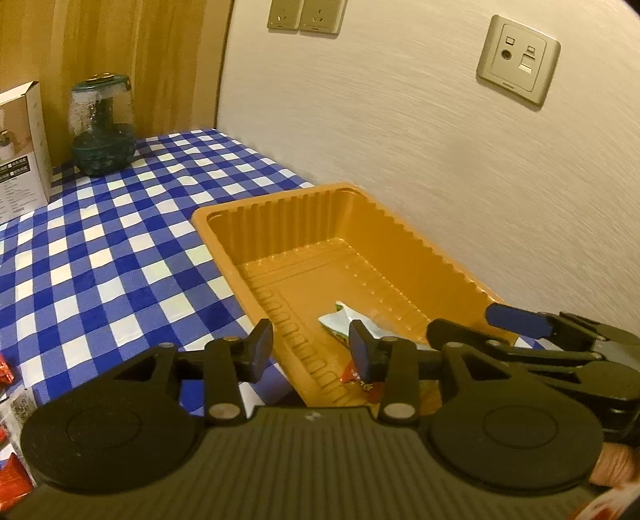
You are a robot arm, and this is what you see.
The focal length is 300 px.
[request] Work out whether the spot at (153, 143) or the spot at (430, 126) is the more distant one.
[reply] The spot at (153, 143)
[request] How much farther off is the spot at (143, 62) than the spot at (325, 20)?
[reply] Approximately 7.0 cm
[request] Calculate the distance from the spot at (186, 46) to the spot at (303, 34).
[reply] Approximately 26.4 cm
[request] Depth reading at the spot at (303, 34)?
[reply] Approximately 39.5 cm
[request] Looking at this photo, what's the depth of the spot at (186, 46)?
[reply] Approximately 46.6 cm
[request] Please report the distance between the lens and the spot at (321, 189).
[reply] Approximately 35.2 cm
